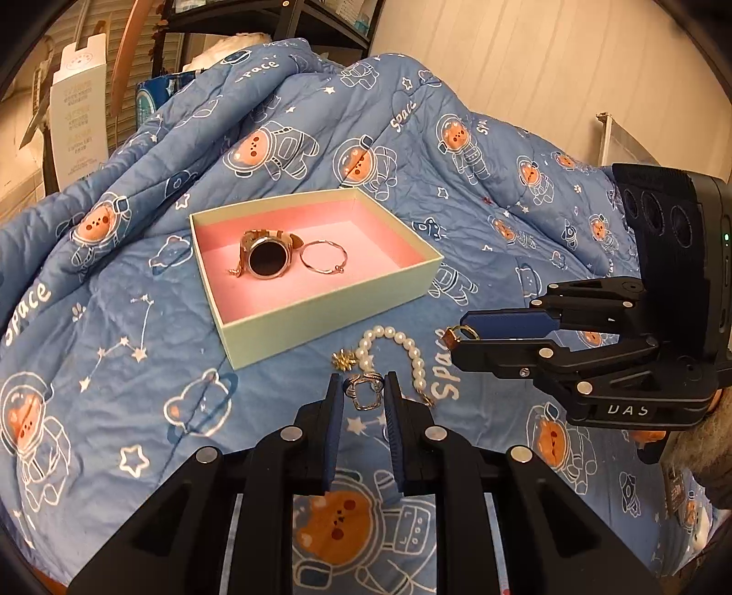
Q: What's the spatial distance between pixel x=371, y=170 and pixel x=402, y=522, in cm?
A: Approx. 38.8 cm.
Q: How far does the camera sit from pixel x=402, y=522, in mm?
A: Approx. 127 mm.
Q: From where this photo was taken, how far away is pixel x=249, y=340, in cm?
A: Approx. 16.8 cm.
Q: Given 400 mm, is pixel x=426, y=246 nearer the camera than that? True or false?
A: True.
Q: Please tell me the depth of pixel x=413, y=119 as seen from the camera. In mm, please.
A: Approx. 363 mm.
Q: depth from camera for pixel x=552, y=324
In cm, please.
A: Approx. 13.7 cm.
